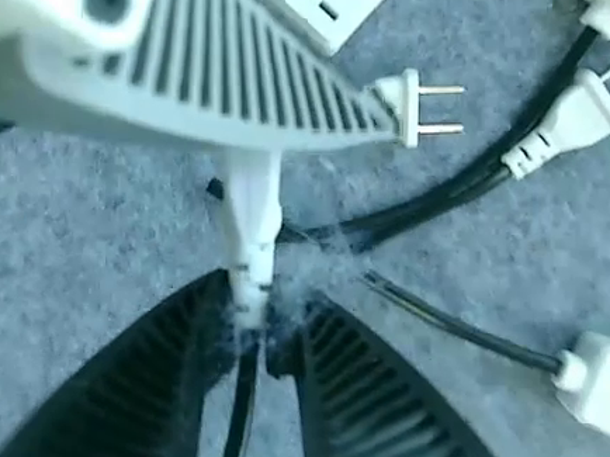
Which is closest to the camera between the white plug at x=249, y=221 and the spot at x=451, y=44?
the white plug at x=249, y=221

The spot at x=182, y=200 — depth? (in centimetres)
21.3 centimetres

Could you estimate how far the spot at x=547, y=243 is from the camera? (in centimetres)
22.2 centimetres

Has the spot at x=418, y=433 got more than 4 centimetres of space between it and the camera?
yes

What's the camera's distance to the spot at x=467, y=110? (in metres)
0.217 metres

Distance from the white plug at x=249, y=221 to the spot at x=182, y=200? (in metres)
0.102 metres

